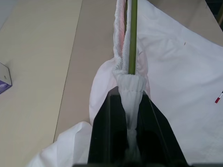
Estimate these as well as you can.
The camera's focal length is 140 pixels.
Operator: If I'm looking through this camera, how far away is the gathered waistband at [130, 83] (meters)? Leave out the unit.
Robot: 0.067
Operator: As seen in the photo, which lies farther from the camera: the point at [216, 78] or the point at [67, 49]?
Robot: point at [67, 49]
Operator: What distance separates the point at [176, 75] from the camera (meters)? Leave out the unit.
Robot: 0.262
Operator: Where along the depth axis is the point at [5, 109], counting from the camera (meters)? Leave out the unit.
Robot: 0.353
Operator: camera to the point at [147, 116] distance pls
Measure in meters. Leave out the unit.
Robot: 0.063
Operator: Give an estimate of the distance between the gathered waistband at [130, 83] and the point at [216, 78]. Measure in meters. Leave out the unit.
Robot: 0.250
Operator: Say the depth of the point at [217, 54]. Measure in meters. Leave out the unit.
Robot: 0.260
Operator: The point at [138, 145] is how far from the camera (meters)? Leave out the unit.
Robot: 0.064
